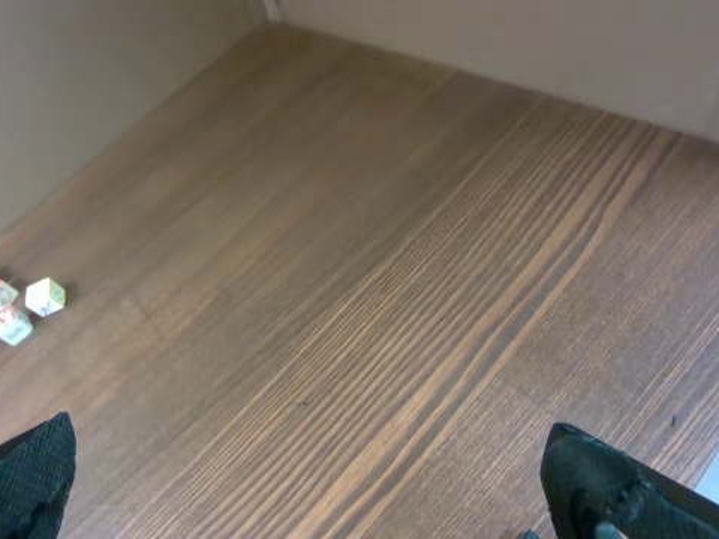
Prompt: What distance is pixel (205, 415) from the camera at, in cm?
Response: 43.3 centimetres

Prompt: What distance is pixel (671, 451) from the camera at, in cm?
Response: 35.4 centimetres

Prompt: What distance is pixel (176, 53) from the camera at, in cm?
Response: 72.7 centimetres

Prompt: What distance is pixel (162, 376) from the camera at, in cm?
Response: 46.6 centimetres

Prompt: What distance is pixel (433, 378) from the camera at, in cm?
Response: 41.4 centimetres

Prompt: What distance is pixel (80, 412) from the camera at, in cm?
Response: 46.2 centimetres

